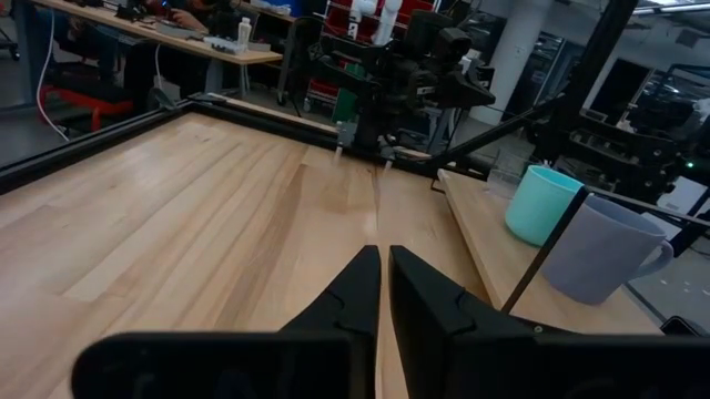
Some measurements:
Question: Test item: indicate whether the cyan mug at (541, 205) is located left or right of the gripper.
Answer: The cyan mug at (541, 205)? right.

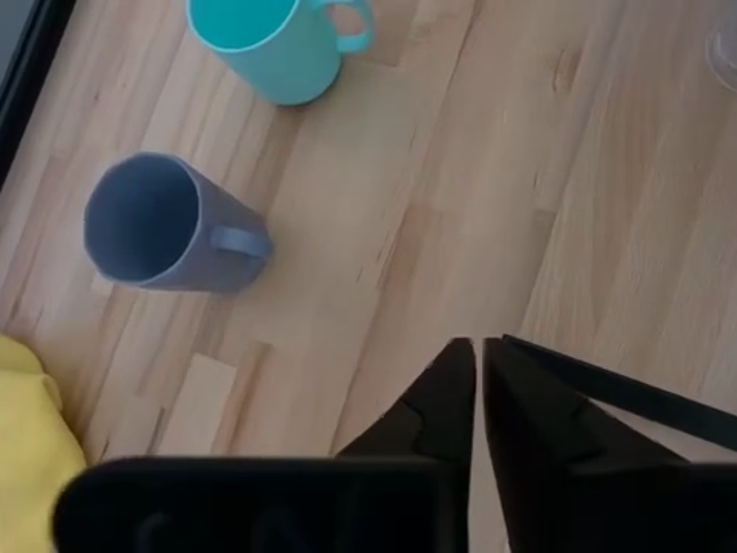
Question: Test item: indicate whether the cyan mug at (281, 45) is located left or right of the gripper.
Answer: The cyan mug at (281, 45)? left.

